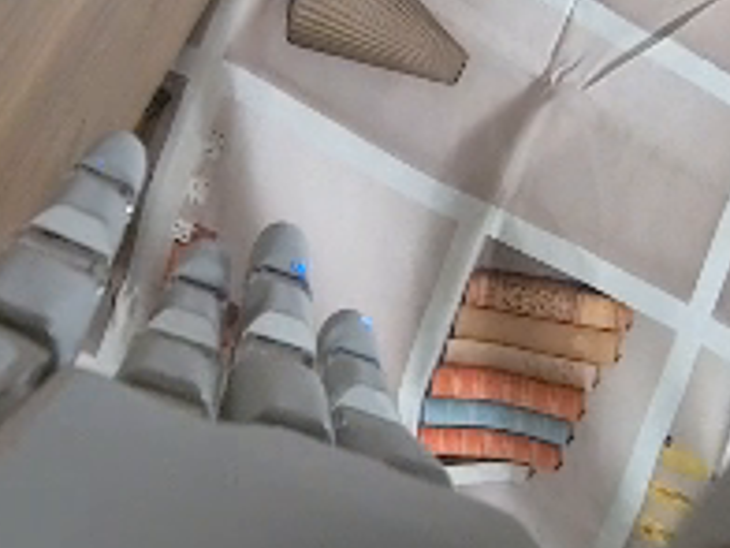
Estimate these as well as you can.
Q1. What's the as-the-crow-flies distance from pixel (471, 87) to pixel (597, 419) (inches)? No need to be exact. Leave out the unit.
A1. 9

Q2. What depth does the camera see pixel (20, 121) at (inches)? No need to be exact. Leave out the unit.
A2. 13

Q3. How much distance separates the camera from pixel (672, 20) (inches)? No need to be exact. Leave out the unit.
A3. 22

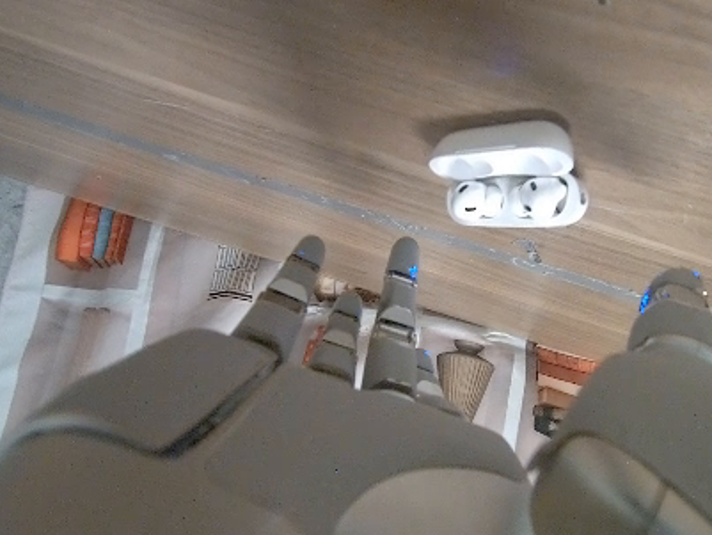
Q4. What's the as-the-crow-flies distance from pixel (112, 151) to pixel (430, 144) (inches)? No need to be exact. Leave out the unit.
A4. 11

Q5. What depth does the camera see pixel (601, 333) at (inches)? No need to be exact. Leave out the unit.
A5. 14

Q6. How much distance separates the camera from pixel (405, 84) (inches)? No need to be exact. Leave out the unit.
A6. 6

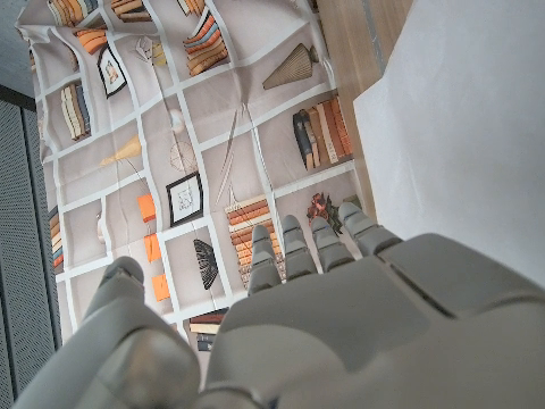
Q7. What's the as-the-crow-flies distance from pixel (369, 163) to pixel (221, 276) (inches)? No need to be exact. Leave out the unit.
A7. 16

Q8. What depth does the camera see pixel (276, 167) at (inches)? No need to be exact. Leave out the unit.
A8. 23

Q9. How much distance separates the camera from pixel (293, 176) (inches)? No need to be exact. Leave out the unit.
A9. 23

